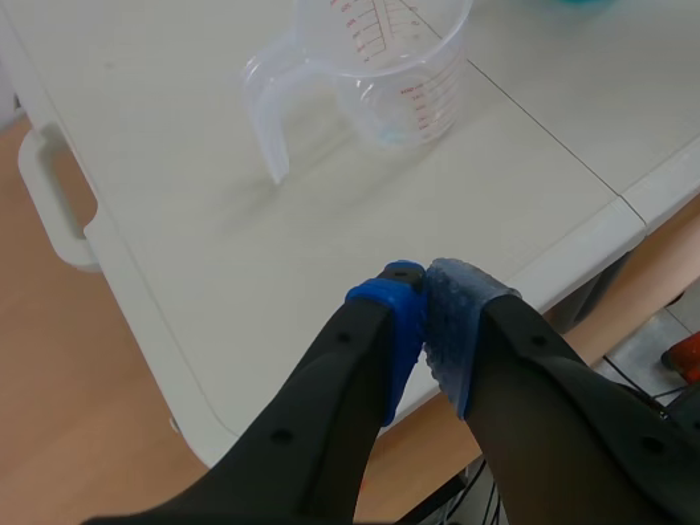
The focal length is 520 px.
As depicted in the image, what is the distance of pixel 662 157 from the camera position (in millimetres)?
283

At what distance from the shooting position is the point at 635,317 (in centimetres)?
46.2

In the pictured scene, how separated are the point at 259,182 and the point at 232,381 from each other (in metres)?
0.127

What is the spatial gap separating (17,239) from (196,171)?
1.430 ft

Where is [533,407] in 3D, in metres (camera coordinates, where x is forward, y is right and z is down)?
(0.083, 0.030, 0.024)

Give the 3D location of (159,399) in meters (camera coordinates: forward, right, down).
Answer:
(0.534, -0.191, 0.139)

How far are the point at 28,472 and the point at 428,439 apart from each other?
409mm

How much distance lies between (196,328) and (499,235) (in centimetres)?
18.1

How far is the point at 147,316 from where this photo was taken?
316 mm

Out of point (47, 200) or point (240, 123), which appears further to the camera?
point (47, 200)

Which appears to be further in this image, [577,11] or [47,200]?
[47,200]

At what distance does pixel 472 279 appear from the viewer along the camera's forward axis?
11.3cm

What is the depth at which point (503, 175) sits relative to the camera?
0.988 feet

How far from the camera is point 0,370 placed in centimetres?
59.6

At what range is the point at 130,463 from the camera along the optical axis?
0.518 m

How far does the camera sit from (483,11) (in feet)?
1.153

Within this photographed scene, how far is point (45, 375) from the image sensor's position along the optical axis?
579 millimetres

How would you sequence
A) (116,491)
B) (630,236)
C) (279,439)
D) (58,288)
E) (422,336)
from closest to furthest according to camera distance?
(279,439) < (422,336) < (630,236) < (116,491) < (58,288)

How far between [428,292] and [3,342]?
0.641 meters

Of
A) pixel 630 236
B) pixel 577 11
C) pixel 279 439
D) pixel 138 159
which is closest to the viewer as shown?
pixel 279 439

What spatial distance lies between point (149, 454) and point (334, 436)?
512mm

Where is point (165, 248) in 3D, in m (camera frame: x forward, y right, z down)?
(0.334, -0.116, -0.009)

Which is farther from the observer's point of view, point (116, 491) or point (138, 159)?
point (116, 491)
